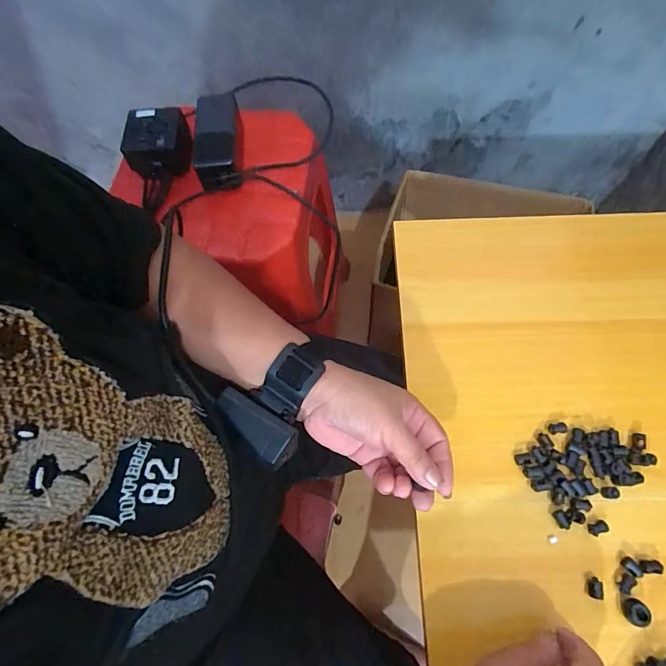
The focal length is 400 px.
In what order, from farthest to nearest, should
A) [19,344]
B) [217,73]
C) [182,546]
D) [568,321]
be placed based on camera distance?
[217,73], [568,321], [182,546], [19,344]

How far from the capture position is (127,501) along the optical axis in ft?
0.812

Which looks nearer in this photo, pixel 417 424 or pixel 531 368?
pixel 417 424

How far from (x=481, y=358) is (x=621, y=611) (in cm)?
22.1

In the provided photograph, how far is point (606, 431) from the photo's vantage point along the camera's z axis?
350mm

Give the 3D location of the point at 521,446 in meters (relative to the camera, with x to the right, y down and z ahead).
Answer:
(0.168, 0.101, 0.353)

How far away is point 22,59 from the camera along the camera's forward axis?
0.702 m

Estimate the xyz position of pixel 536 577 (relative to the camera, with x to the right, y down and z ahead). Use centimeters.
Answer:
(16.3, 19.5, 31.8)

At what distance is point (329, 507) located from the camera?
2.471 feet

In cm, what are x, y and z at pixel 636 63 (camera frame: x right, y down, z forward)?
(56.8, -50.5, 74.4)

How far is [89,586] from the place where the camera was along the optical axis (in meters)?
0.223

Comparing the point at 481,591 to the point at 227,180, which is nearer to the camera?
the point at 481,591

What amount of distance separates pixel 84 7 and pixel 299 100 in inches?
16.89

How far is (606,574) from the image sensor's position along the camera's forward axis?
31.3 centimetres

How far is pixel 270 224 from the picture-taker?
0.535 m

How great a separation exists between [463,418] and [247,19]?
2.500 feet

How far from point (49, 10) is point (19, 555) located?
0.865 metres

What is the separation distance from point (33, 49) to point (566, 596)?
42.11 inches

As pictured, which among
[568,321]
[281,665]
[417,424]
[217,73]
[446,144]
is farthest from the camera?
[446,144]

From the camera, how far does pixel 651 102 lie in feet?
2.583

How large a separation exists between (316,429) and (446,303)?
0.194m

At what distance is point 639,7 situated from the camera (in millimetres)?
673

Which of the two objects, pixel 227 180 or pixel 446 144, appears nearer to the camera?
pixel 227 180
